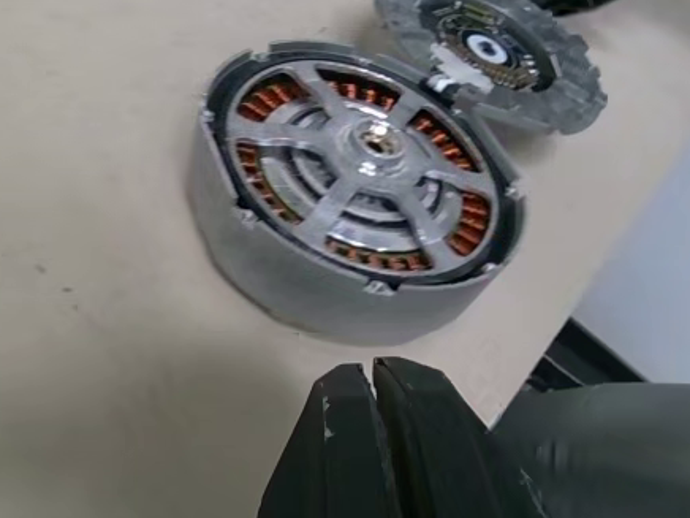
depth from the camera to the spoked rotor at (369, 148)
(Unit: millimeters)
172 mm.
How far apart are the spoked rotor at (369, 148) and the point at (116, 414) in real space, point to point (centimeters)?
9.5 cm.
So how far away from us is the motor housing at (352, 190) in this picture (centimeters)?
16.1 cm.
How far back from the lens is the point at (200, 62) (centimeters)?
20.1 cm.
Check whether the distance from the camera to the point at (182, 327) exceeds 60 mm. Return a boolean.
True
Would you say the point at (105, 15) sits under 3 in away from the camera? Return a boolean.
False
